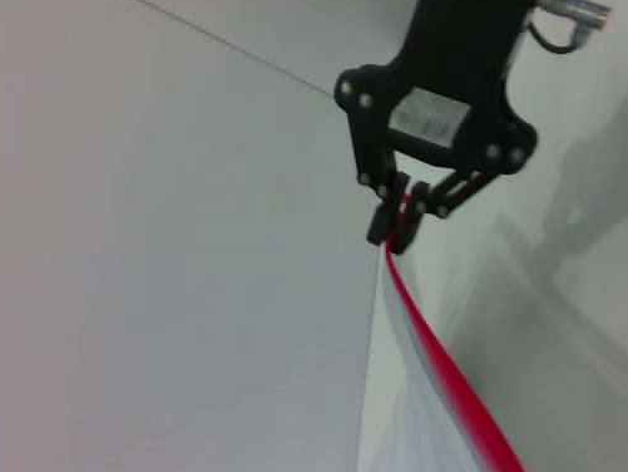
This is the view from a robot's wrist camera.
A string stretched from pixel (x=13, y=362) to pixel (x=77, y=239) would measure 10 cm.
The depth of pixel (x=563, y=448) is 35 cm.
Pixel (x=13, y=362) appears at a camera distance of 48 cm.
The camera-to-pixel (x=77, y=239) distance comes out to 53 cm.
